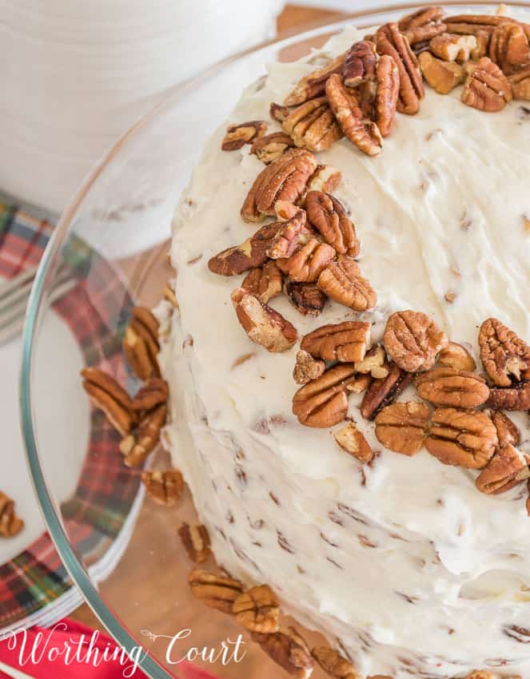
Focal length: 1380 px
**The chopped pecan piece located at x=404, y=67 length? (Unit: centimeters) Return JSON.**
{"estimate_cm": 3.1}

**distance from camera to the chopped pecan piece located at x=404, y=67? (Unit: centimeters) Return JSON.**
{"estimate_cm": 45.4}

